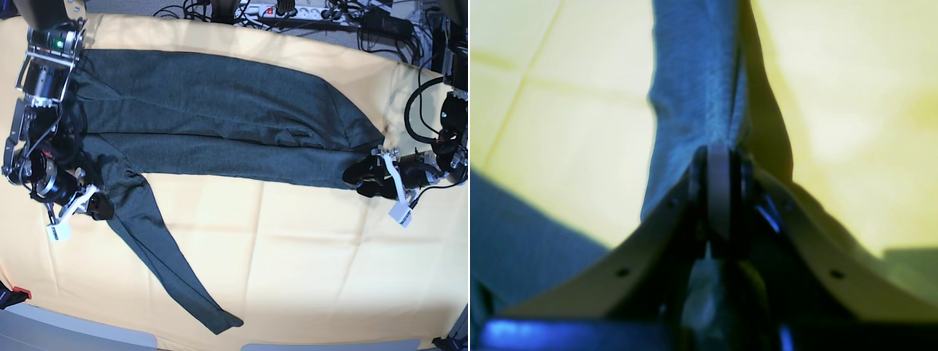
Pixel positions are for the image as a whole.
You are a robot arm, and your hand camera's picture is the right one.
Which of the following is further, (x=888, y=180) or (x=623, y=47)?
(x=623, y=47)

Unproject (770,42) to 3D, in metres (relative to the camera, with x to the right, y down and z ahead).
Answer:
(0.046, -0.092, 0.182)

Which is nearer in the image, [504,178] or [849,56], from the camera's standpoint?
[849,56]

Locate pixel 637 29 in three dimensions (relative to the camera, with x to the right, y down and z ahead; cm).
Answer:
(-5.7, -12.6, 23.7)

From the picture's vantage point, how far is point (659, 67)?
0.195 metres

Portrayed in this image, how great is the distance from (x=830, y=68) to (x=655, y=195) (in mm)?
135

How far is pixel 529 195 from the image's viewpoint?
235 millimetres

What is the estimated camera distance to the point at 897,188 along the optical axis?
13.2cm

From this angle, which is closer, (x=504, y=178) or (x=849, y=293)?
(x=849, y=293)

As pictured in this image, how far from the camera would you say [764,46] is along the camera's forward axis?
183 millimetres

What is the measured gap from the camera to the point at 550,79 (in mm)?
267

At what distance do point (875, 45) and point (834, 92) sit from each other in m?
0.037

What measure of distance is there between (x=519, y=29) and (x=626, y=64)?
17.4 centimetres

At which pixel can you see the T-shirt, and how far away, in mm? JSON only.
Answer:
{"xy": [699, 73], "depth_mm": 176}

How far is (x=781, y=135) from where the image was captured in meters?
0.163

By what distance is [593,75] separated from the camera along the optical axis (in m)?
0.244

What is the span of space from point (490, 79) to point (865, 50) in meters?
0.362

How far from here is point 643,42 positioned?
9.06 inches
